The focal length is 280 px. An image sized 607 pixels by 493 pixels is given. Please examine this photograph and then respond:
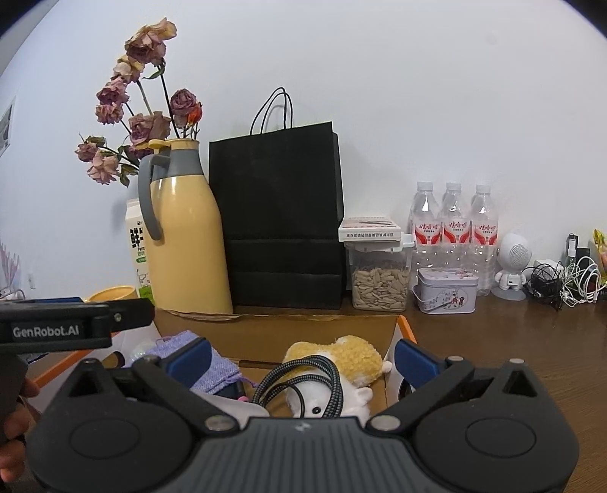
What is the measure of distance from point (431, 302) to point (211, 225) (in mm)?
381

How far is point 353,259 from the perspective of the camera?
0.469 metres

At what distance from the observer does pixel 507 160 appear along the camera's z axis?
0.455m

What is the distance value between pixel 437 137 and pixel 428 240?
222 millimetres

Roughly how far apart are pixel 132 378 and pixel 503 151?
680mm

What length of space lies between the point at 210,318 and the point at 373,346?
194mm

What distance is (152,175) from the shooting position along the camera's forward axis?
383 millimetres

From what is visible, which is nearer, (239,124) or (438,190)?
(438,190)

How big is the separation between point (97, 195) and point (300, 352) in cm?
88.5

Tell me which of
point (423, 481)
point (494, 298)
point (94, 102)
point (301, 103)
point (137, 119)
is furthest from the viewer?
point (94, 102)

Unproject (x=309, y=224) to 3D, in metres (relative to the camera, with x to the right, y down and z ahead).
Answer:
(0.009, -0.084, 0.481)

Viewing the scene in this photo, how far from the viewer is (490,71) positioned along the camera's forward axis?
0.399 meters

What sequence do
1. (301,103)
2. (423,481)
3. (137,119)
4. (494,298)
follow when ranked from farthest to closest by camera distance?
(301,103), (494,298), (137,119), (423,481)

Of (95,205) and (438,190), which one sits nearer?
(438,190)

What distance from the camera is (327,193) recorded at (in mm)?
455

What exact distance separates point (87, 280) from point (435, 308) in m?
1.109

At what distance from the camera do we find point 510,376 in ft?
0.226

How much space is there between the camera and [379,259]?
0.455 meters

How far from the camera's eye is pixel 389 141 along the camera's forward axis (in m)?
0.513

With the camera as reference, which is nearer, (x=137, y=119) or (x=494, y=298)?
(x=137, y=119)

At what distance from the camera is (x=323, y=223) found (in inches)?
18.62

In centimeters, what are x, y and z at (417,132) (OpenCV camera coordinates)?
(23.1, -29.0, 49.3)

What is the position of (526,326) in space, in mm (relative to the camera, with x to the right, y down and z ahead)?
(368, 87, 356)
